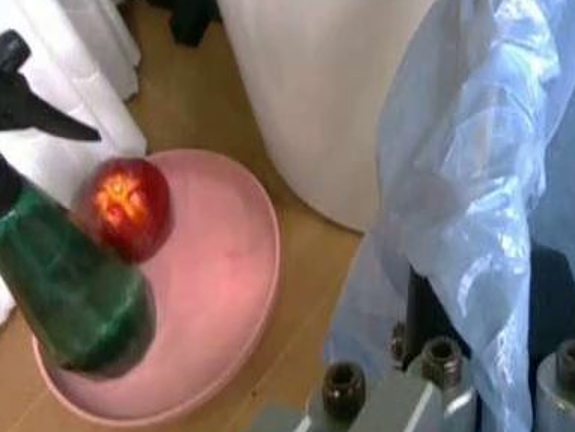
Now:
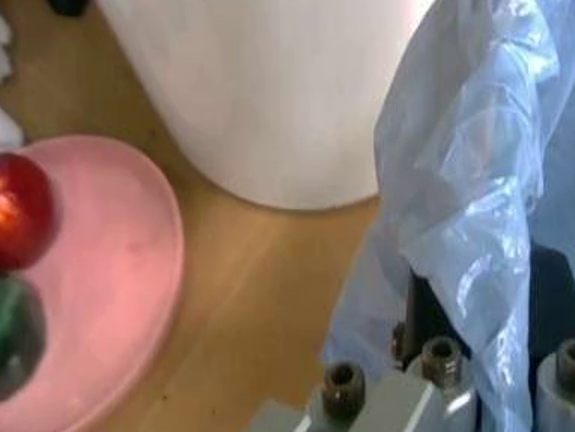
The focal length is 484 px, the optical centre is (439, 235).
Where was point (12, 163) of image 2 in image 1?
[144, 167]
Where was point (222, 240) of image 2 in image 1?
[311, 255]
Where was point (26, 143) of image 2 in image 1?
[148, 153]
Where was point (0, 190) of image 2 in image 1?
[135, 189]
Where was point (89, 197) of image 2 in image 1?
[198, 205]
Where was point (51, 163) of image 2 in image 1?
[169, 172]
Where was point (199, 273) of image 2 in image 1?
[289, 283]
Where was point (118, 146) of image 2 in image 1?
[227, 162]
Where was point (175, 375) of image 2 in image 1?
[264, 374]
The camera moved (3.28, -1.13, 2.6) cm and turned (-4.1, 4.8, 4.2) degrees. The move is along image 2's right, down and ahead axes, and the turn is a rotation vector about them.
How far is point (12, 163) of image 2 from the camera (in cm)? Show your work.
Same point in image 1: (144, 167)
Lens distortion: small, but non-square pixels can throw off triangulation
Estimated depth ≈ 37.3 cm
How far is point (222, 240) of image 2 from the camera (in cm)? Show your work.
Same point in image 1: (311, 255)
Lens distortion: small
Corrected for the turn = (311, 255) rotated by (4.1, -4.8, -4.2) degrees = (267, 231)
Disparity in x = 267 - 222 = 45 px
Pixels from centre = 267 - 439 = -172 px
Depth = (focal length * move right - pixels from centre * move ahead) / disparity = (484 * 3.28 - (-172) * 2.6) / 45 = (1587.52 - (-447.2)) / 45 = 2034.72 / 45 = 45.2 cm
